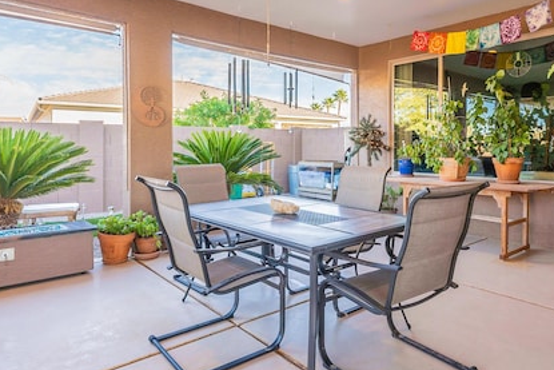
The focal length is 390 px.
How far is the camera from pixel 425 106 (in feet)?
17.4

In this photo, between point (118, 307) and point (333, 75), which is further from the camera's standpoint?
point (333, 75)

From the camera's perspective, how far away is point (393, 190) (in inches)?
215

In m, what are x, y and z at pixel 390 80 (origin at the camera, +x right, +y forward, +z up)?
(1.74, 5.66, 1.59)

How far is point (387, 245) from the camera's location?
101 inches

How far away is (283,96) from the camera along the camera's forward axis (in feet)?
38.8

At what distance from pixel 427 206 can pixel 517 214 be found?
11.5 feet

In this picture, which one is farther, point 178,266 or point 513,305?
point 513,305

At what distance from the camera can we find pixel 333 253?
232 centimetres

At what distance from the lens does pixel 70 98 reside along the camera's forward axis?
740cm

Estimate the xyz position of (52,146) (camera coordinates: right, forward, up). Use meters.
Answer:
(-1.98, 3.70, 0.37)

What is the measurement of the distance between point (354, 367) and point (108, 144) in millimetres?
5282

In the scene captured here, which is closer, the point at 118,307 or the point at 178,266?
the point at 178,266

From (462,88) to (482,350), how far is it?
3.65 metres

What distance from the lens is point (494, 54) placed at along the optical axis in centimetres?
443

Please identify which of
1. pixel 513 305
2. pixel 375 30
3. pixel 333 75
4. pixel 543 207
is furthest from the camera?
pixel 333 75

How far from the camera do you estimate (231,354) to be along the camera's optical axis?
231 centimetres

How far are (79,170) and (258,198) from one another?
1730 millimetres

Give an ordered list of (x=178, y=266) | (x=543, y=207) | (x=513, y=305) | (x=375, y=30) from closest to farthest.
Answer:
(x=178, y=266)
(x=513, y=305)
(x=543, y=207)
(x=375, y=30)

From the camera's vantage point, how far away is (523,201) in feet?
13.3

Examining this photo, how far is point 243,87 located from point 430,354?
9109mm

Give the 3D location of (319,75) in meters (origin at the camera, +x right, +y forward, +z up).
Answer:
(0.73, 6.31, 1.84)

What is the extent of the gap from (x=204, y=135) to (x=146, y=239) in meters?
1.34
